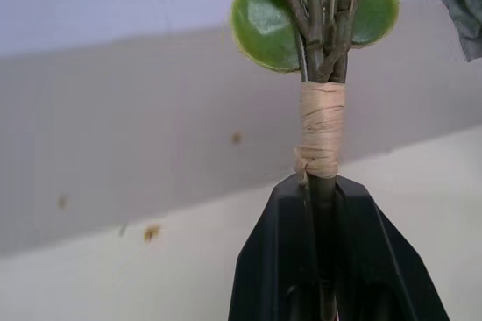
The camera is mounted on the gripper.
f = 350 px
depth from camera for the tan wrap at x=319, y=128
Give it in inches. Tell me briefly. Along the camera's viewing axis, the tan wrap at x=319, y=128 is 3.4 inches out.
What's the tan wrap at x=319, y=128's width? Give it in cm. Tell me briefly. The breadth of the tan wrap at x=319, y=128 is about 1.0 centimeters.
